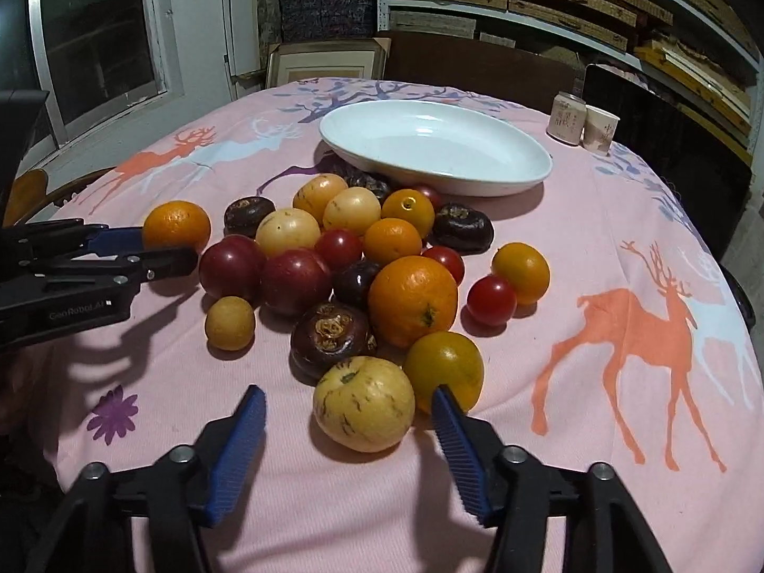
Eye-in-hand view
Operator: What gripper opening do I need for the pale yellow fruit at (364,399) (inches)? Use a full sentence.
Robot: To grasp the pale yellow fruit at (364,399), the gripper must open about 1.5 inches.
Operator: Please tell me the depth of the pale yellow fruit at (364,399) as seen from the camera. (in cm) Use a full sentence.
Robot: From the lens, the pale yellow fruit at (364,399) is about 11.0 centimeters away.
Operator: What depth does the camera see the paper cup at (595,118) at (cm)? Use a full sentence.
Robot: From the lens, the paper cup at (595,118) is about 36.9 centimeters away.
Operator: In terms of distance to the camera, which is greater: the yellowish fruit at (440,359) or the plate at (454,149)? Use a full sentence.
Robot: Of the yellowish fruit at (440,359) and the plate at (454,149), the one farther from the camera is the plate.
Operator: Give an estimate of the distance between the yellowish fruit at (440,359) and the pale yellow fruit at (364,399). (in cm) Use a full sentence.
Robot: Between the yellowish fruit at (440,359) and the pale yellow fruit at (364,399), the distance is 3.7 centimeters.
